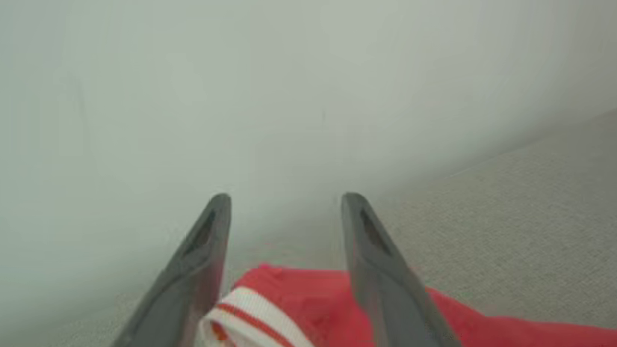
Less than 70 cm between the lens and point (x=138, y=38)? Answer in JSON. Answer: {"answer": true}
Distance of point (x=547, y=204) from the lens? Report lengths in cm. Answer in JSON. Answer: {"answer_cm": 35.3}
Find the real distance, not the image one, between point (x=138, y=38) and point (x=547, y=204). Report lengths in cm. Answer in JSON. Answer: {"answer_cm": 41.5}
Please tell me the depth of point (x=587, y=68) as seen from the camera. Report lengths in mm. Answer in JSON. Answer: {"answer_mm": 586}
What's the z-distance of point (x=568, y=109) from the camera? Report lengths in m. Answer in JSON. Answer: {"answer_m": 0.615}
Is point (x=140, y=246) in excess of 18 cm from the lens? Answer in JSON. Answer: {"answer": true}
